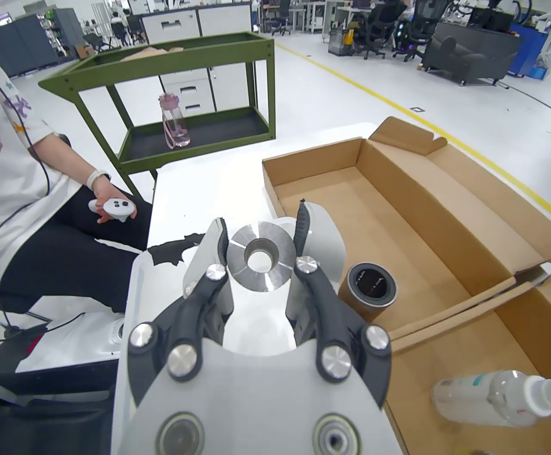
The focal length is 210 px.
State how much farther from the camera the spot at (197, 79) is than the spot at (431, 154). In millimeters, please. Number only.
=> 1117
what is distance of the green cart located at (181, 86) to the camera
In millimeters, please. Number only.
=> 1578
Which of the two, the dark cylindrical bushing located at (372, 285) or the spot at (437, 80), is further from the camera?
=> spot at (437, 80)
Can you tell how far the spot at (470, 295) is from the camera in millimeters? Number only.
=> 250
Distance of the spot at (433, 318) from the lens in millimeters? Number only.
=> 187
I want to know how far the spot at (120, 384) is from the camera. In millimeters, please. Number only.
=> 161
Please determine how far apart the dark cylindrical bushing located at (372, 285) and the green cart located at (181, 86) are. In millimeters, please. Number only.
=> 1930
